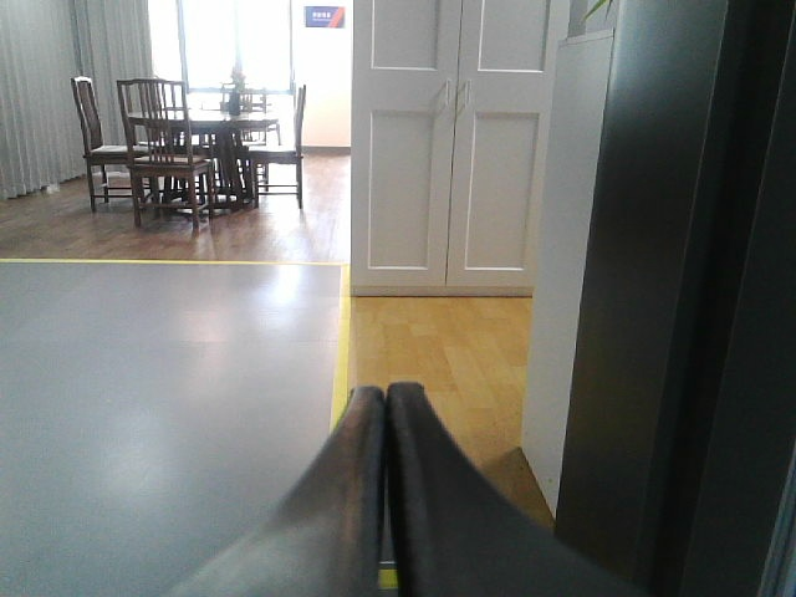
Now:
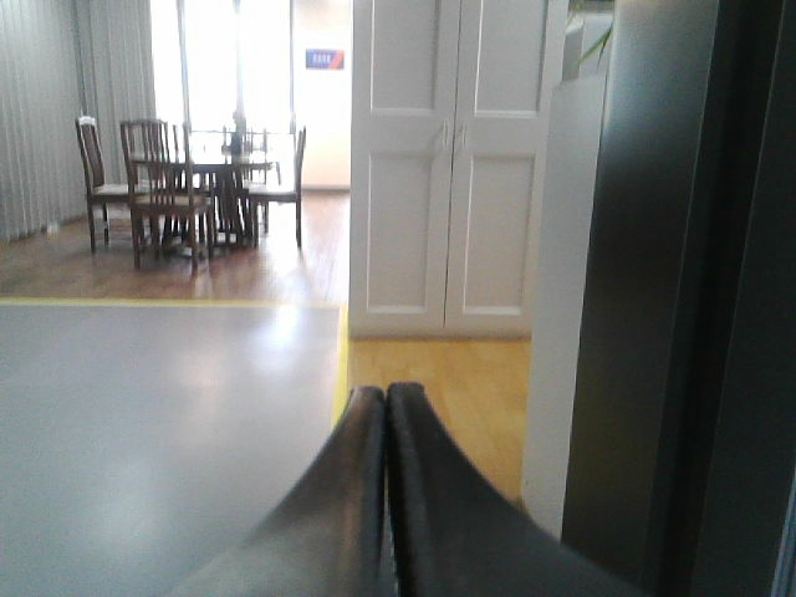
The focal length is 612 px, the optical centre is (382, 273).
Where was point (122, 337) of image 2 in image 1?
[125, 296]
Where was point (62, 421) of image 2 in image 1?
[69, 376]
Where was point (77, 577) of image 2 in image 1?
[88, 524]
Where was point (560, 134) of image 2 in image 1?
[565, 88]
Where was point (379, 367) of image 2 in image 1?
[381, 323]
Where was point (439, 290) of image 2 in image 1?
[440, 250]
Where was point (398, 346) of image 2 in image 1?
[399, 305]
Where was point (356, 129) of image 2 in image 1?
[357, 86]
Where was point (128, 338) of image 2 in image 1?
[131, 297]
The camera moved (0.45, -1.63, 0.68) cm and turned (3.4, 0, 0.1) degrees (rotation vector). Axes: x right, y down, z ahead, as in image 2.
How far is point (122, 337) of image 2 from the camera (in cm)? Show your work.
In image 1: (125, 296)
Lens distortion: small
With the camera's turn undone = (125, 296) rotated by (-3.4, 0, -0.1) degrees = (124, 333)
Shift in y = 333 - 337 = -4 px, too small to triangulate
Depth by eye ≈ 285.8 cm
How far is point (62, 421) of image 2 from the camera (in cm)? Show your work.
In image 1: (69, 376)
Lens distortion: small
With the camera's turn undone = (69, 376) rotated by (-3.4, 0, -0.1) degrees = (65, 414)
Shift in y = 414 - 421 = -7 px, too small to triangulate
Depth by eye ≈ 210.9 cm
